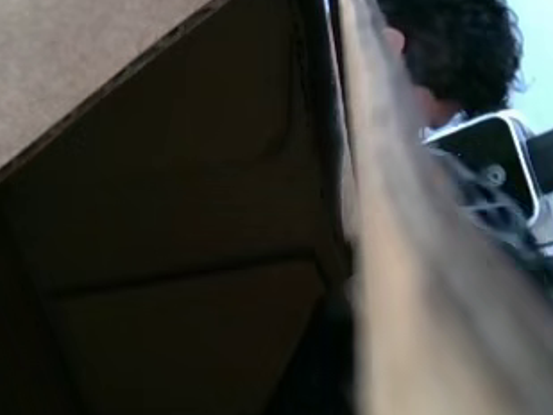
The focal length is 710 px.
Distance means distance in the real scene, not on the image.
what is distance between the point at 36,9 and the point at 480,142 7.8 inches
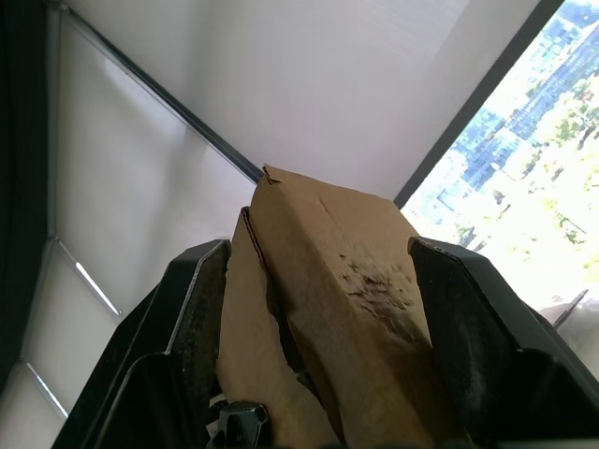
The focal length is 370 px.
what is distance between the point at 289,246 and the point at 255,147 28.4 inches
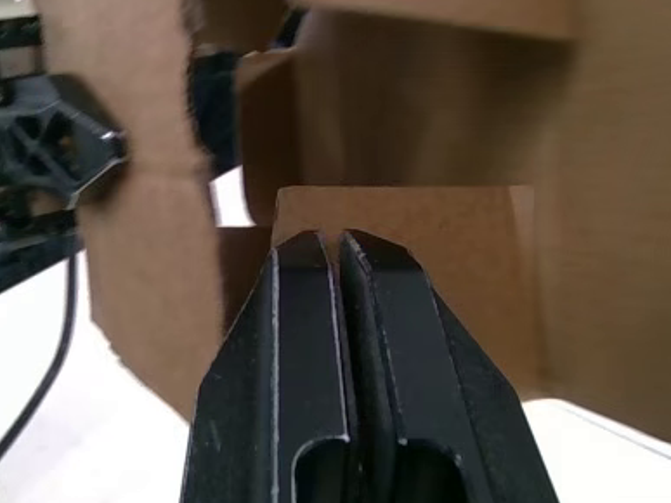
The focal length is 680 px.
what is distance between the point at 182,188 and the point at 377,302 1.6 inches
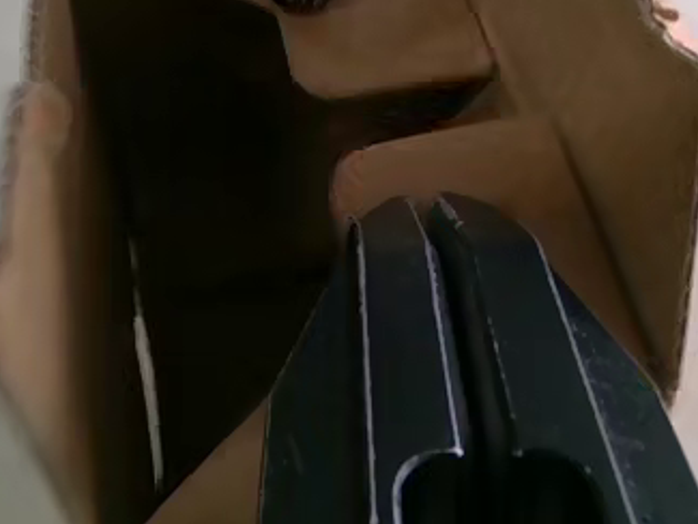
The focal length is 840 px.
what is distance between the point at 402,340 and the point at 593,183 1.9 inches
